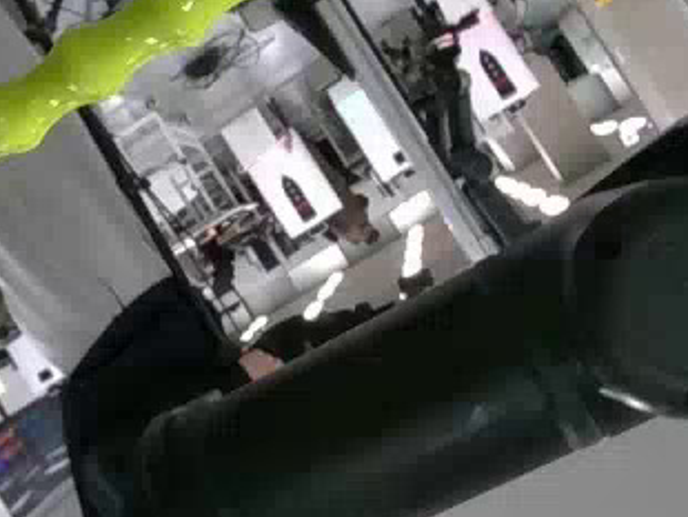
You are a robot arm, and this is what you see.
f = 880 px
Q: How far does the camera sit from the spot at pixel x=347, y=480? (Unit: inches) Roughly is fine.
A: 12
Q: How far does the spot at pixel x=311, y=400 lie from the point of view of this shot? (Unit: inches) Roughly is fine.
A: 13
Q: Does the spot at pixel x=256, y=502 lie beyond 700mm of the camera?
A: no
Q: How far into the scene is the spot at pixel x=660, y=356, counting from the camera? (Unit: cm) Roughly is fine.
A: 29
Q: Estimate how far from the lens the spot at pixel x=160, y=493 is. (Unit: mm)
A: 335
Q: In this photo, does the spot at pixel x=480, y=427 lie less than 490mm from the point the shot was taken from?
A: yes
